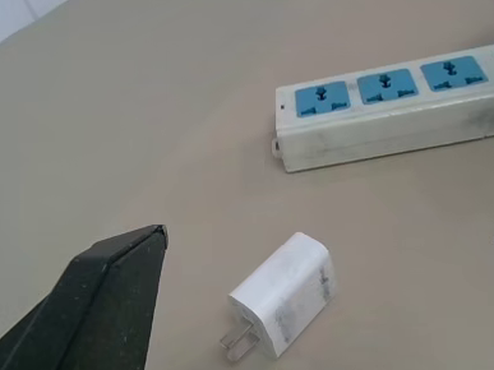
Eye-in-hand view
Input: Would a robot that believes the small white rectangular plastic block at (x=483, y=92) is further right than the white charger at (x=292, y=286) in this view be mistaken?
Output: no
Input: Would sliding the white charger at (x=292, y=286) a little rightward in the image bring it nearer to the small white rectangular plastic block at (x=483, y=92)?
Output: yes
